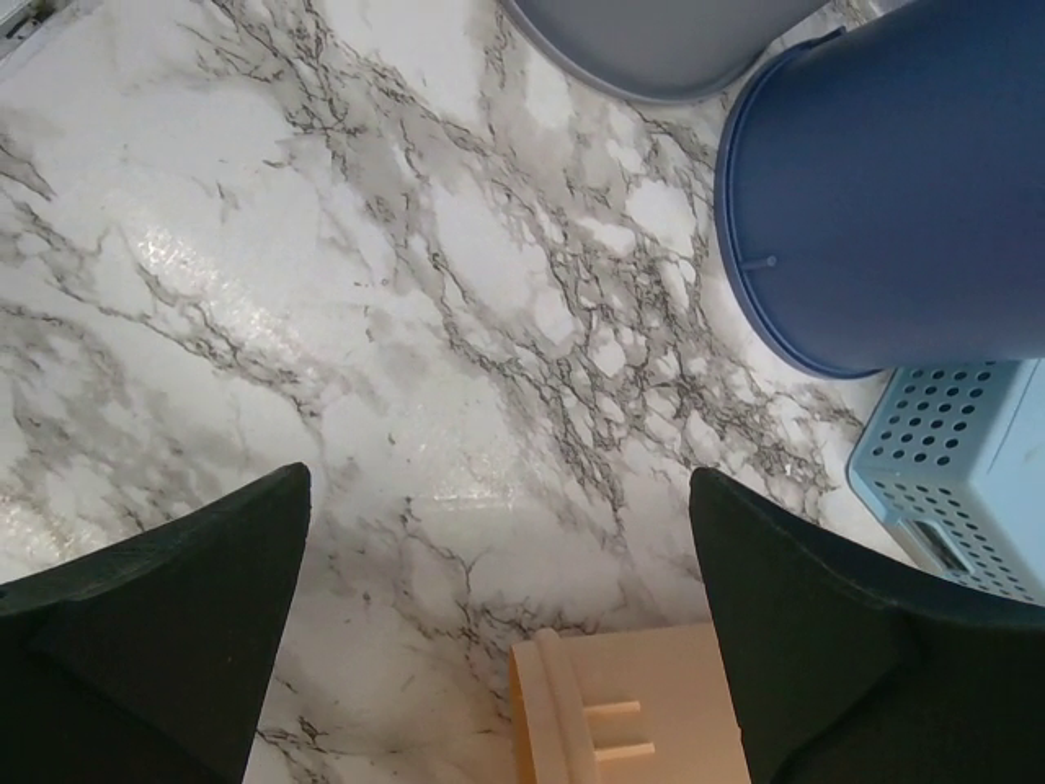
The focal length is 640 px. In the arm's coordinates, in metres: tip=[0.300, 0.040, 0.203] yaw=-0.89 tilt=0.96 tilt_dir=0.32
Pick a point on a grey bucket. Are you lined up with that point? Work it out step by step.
Grey bucket: pixel (640, 49)
Going straight down, the gripper lands at: (341, 436)
Gap right in the image ~ 0.152 m
Gap up in the image ~ 0.210 m
Image right, in the arm's axes = (cos(yaw), sin(yaw)) = (cos(-0.89), sin(-0.89)) = (0.629, -0.777)
Image up, in the arm's axes = (-sin(yaw), cos(yaw)) = (0.777, 0.629)
Move = gap right * image right + gap up * image up = 0.152 * (0.629, -0.777) + 0.210 * (0.777, 0.629) = (0.259, 0.014) m
New position = tip + move = (0.300, 0.040) + (0.259, 0.014) = (0.559, 0.054) m
Distance to move = sqrt(0.259**2 + 0.014**2) = 0.259 m
Lined up (within 0.02 m)? 0.259 >= 0.02, so no
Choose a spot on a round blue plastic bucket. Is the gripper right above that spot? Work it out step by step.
Round blue plastic bucket: pixel (879, 175)
Going straight down, the gripper lands at: (341, 436)
Gap right in the image ~ 0.252 m
Gap up in the image ~ 0.135 m
Image right, in the arm's axes = (cos(yaw), sin(yaw)) = (cos(-0.89), sin(-0.89)) = (0.629, -0.777)
Image up, in the arm's axes = (-sin(yaw), cos(yaw)) = (0.777, 0.629)
Move = gap right * image right + gap up * image up = 0.252 * (0.629, -0.777) + 0.135 * (0.777, 0.629) = (0.263, -0.111) m
New position = tip + move = (0.300, 0.040) + (0.263, -0.111) = (0.563, -0.071) m
Distance to move = sqrt(0.263**2 + (-0.111)**2) = 0.285 m
Lined up (within 0.02 m)? 0.285 >= 0.02, so no
